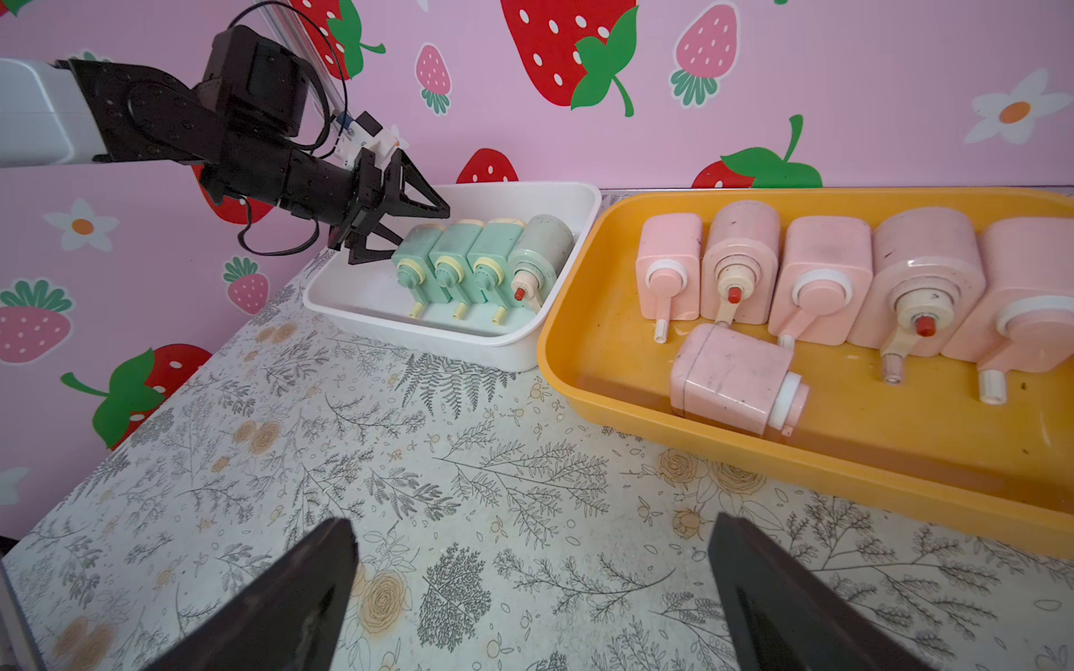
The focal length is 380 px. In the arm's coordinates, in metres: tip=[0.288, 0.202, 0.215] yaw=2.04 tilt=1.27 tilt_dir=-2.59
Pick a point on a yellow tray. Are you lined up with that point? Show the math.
Yellow tray: pixel (912, 448)
Going straight down, the gripper lands at: (620, 660)
Offset right in the picture ≈ 0.215 m
Offset up in the picture ≈ 0.099 m
Picture right, in the arm's axes = (cos(yaw), sin(yaw)) = (cos(2.04), sin(2.04)) = (-0.452, 0.892)
Picture up, in the arm's axes = (-sin(yaw), cos(yaw)) = (-0.892, -0.452)
Move = offset right × picture right + offset up × picture up = 0.215 × (-0.452, 0.892) + 0.099 × (-0.892, -0.452) = (-0.185, 0.147) m
New position = tip + move = (0.288, 0.202) + (-0.185, 0.147) = (0.103, 0.349) m
Distance to move = √((-0.185)² + 0.147²) = 0.236 m
Lined up (within 0.02 m)? 0.236 ≥ 0.02, so no
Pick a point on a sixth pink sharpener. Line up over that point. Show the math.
Sixth pink sharpener: pixel (736, 385)
Going straight down, the gripper lands at: (620, 660)
Offset right in the picture ≈ 0.100 m
Offset up in the picture ≈ 0.113 m
Picture right, in the arm's axes = (cos(yaw), sin(yaw)) = (cos(2.04), sin(2.04)) = (-0.452, 0.892)
Picture up, in the arm's axes = (-sin(yaw), cos(yaw)) = (-0.892, -0.452)
Move = offset right × picture right + offset up × picture up = 0.100 × (-0.452, 0.892) + 0.113 × (-0.892, -0.452) = (-0.146, 0.038) m
New position = tip + move = (0.288, 0.202) + (-0.146, 0.038) = (0.142, 0.240) m
Distance to move = √((-0.146)² + 0.038²) = 0.151 m
Lined up to begin with (within 0.02 m)? 0.151 ≥ 0.02, so no
